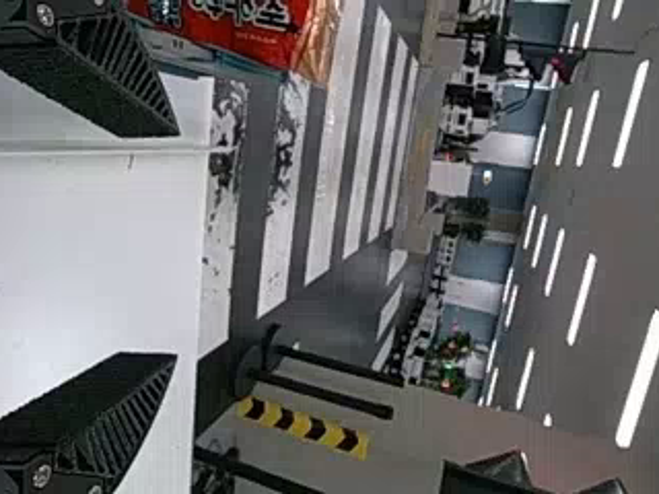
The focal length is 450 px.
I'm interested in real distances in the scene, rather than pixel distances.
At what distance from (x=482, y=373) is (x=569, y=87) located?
337.82 inches

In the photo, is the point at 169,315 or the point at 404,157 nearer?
the point at 169,315

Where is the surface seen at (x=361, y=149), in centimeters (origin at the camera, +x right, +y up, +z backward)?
(29.1, 89.1, -406.1)

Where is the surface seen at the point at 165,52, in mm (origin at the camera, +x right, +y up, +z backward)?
(-106, 126, -287)

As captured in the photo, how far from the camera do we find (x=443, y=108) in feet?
28.11

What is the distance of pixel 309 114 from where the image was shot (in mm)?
2789

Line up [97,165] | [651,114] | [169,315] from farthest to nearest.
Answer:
[651,114]
[169,315]
[97,165]

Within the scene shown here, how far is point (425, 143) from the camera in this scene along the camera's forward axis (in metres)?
7.09

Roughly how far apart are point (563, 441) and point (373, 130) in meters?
3.04

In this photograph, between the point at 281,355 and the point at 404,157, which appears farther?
the point at 404,157

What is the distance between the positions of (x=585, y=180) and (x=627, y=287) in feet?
10.39

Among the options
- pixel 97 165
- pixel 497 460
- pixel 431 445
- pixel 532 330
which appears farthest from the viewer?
pixel 532 330

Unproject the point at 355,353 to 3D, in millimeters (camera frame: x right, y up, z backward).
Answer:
(327, -1349, -5680)

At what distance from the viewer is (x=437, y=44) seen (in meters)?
6.05

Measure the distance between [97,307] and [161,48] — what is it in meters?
0.29

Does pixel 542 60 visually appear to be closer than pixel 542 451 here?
No

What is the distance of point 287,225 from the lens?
2.81m

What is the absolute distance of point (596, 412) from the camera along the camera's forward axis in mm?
4541

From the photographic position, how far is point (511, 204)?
44.301 feet

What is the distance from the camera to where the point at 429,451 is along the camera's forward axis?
7.928 ft

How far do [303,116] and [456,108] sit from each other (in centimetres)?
660.8

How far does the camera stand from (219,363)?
2.31m

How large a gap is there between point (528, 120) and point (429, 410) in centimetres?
1242.5
